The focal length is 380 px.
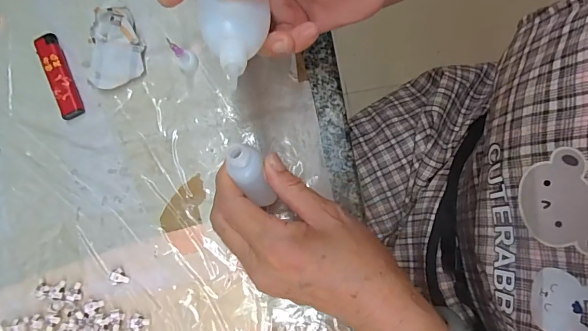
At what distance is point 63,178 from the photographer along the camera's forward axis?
32.0 cm

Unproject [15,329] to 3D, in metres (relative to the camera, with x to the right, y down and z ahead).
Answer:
(-0.217, 0.127, 0.299)

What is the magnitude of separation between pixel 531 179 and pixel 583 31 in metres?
0.080

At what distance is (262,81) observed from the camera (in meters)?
0.326

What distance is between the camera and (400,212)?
399mm

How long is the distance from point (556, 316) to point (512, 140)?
9.5 cm

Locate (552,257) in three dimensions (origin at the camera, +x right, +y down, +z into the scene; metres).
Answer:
(0.134, 0.048, 0.199)

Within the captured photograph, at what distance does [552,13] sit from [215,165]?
252mm

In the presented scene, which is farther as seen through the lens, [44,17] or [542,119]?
[44,17]

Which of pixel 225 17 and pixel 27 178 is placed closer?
pixel 225 17

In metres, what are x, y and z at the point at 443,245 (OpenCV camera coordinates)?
(0.137, 0.073, 0.350)

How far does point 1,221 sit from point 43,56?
0.143m

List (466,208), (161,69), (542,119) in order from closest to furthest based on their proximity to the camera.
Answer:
(542,119) < (466,208) < (161,69)

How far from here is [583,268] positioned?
0.186m

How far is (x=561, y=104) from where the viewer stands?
20.1 cm

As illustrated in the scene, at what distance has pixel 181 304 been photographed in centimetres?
29.7

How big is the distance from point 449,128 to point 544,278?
214 mm

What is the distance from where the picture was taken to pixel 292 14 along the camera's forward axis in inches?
10.70

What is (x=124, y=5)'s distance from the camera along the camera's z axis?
0.337 metres

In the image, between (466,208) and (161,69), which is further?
(161,69)

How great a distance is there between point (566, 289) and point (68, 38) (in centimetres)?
40.2

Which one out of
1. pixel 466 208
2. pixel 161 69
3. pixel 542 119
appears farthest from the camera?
pixel 161 69

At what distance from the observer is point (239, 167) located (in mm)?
234
